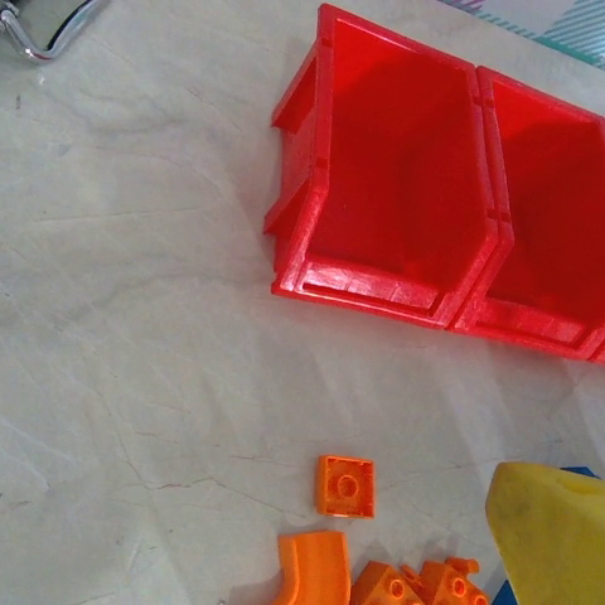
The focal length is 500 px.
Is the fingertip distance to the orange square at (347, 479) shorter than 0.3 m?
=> yes
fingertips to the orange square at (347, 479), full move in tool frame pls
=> 0.064 m to the right, 0.141 m down and 0.141 m forward
